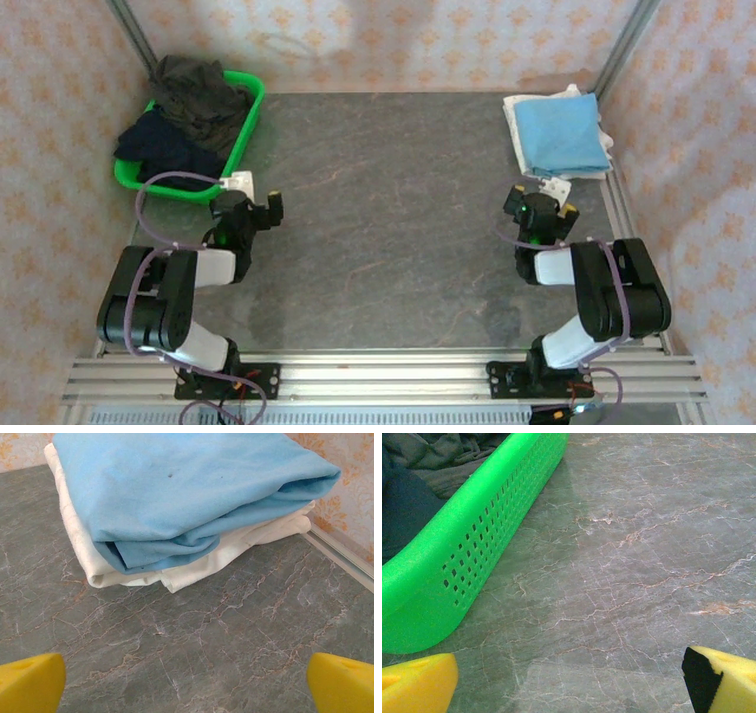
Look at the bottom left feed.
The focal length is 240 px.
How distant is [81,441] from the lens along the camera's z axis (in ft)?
0.73

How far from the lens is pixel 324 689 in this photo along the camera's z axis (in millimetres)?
83

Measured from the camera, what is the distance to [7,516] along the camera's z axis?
27.0 cm

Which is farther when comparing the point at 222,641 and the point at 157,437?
the point at 157,437

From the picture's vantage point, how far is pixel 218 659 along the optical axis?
0.16 meters

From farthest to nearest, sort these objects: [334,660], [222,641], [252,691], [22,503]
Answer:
[22,503]
[222,641]
[252,691]
[334,660]

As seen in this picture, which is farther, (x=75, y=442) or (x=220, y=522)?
(x=75, y=442)

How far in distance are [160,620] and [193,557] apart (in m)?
0.05

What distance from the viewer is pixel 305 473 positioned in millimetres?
167

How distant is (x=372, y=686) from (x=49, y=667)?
0.328 feet

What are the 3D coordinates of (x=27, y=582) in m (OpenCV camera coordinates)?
(-0.138, 0.008, 0.206)

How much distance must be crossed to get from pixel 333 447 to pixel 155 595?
25.7 centimetres

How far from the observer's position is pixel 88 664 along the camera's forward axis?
0.521ft

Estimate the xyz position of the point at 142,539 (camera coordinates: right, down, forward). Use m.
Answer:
(-0.026, -0.019, 0.140)

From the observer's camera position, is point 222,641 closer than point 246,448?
Yes

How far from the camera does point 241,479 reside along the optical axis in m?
0.17

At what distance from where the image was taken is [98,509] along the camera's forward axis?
0.470ft

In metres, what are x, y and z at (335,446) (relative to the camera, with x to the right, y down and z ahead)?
(0.165, -0.141, 0.268)

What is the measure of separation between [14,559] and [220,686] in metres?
0.21

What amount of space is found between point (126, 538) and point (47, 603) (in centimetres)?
10.5

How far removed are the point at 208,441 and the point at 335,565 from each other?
159 mm

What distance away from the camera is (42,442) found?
357mm

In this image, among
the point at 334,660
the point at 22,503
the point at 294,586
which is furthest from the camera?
the point at 22,503
